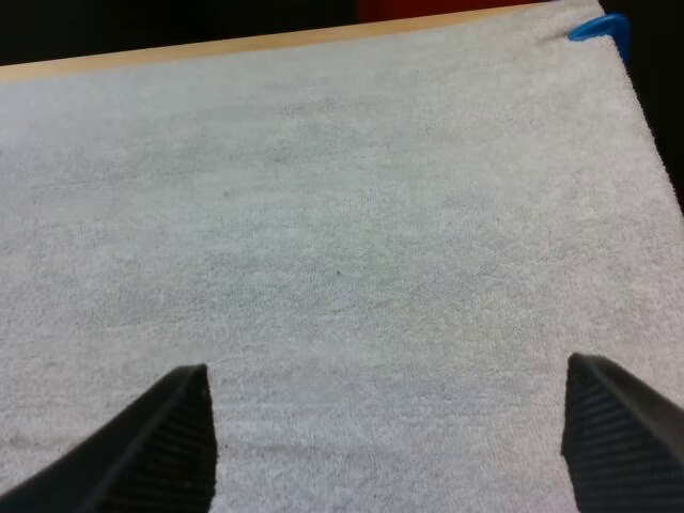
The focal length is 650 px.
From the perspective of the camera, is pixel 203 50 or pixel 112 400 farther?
pixel 203 50

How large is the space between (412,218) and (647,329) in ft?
0.481

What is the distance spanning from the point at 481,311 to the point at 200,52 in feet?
1.217

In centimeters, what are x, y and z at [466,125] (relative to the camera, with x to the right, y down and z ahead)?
(8.1, -9.8, 45.2)

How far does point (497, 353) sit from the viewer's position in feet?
1.084

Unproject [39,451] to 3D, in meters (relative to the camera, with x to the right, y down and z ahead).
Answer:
(-0.159, 0.095, 0.336)

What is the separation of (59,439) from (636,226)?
0.332m

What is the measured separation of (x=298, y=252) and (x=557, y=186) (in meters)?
0.163

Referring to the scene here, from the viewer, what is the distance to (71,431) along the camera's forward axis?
340 mm

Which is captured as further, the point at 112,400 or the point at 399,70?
the point at 399,70

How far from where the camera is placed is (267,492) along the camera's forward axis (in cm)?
30.4

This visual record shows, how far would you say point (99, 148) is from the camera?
0.514 metres

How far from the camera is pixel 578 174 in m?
0.403

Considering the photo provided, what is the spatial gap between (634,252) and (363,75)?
0.259m

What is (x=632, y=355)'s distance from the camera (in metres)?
0.317

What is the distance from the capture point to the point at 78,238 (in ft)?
1.457

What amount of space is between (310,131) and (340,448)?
0.828ft

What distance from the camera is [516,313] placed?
344mm

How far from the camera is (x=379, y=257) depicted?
385mm

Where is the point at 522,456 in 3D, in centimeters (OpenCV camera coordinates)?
(7.8, 8.6, 29.5)
